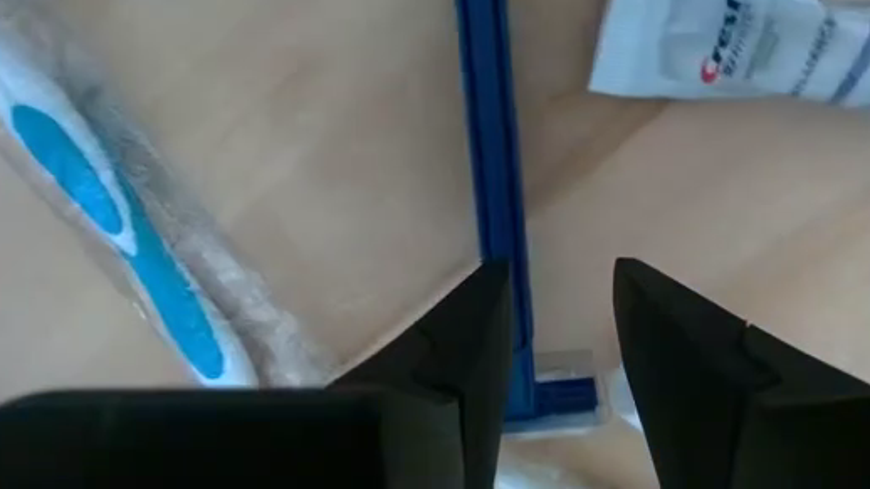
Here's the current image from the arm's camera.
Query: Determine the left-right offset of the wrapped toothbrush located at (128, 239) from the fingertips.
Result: Left 104mm
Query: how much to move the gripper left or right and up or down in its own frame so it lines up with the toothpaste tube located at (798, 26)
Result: Right 47mm and up 49mm
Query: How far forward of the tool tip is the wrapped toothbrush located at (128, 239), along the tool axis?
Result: 21mm
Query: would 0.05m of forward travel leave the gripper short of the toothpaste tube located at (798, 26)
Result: No
